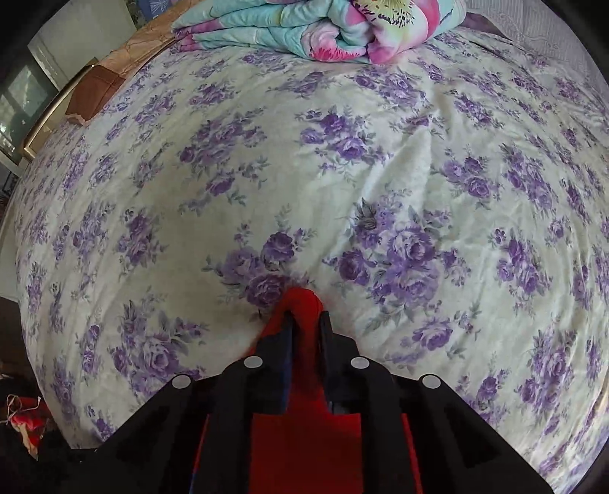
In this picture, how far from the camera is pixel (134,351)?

about 11 cm

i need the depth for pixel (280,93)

about 16 cm

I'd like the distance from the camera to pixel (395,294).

about 12 cm

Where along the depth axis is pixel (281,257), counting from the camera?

about 12 cm

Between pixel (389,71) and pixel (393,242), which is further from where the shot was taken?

pixel (389,71)

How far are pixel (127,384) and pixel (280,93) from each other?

about 25 cm

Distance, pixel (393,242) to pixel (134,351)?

about 17 cm

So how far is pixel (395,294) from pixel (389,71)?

about 21 cm

